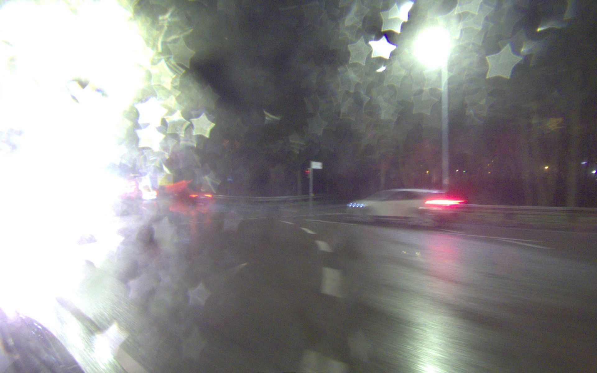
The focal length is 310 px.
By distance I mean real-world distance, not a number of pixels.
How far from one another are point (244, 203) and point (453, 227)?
20.7 meters

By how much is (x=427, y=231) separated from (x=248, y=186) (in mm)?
20372

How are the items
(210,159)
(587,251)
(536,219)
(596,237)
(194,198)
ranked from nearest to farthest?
(587,251)
(596,237)
(536,219)
(194,198)
(210,159)

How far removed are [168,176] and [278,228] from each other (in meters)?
52.3

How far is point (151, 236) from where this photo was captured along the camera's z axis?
393 inches

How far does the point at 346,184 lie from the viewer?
115 feet

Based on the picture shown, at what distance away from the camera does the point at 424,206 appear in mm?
11647

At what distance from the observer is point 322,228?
1165cm

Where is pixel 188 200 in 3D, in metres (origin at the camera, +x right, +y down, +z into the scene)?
(-8.33, 1.15, 24.57)

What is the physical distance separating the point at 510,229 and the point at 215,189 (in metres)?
35.8

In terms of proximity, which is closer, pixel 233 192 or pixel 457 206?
pixel 457 206

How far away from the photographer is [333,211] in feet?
69.0

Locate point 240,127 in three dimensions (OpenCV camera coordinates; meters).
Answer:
(-13.09, -13.74, 75.93)

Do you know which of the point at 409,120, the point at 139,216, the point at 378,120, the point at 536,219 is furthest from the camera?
the point at 409,120

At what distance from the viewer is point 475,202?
10.7 metres

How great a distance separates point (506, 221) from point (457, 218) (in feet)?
10.1

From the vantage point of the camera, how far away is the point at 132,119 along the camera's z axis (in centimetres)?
1320

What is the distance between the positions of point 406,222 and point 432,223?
94 centimetres

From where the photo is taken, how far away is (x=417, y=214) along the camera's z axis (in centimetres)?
1178

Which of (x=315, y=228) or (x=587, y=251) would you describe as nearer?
(x=587, y=251)

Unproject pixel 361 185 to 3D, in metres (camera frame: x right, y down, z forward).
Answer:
(9.71, -0.05, 44.87)

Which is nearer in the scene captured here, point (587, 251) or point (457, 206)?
point (587, 251)

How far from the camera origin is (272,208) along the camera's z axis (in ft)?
79.2
